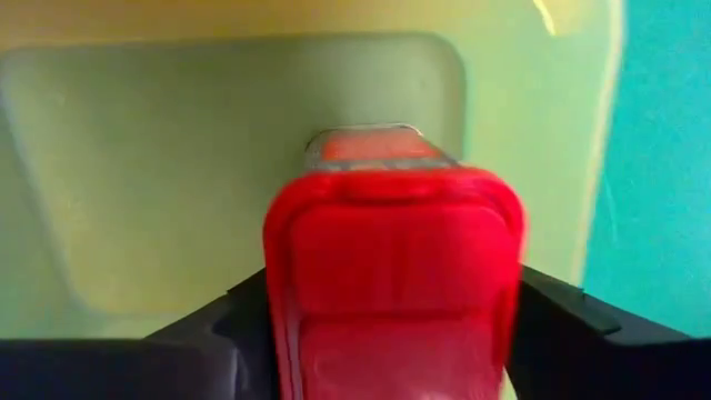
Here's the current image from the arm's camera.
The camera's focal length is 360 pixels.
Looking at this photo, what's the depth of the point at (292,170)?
The depth is 13.7 cm.
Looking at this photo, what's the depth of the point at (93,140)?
The depth is 13.2 cm.
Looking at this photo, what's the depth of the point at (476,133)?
The depth is 13.6 cm.
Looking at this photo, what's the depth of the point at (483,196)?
The depth is 6.4 cm.
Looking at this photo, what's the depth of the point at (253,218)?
The depth is 14.2 cm.
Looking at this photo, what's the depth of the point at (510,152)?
The depth is 13.9 cm.
